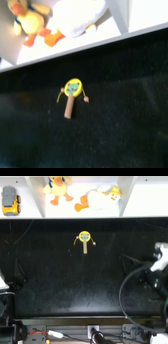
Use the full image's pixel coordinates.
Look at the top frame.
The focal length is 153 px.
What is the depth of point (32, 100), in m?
0.48
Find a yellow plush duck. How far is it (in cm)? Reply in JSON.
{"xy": [29, 21], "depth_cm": 41.1}
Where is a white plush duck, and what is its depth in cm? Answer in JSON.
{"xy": [76, 16], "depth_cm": 28.6}
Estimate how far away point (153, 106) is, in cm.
27.3
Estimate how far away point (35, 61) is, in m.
0.41
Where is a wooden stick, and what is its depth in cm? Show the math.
Position in the image: (71, 97)
Endpoints: (67, 118), (71, 93)
Apparent size = √((71 − 67)² + (118 − 93)²) = 25 px
Actual size ≈ 6.1 cm
Depth = focal length × actual size / apparent size = 153 × 6.1 / 25 = 37.3 cm
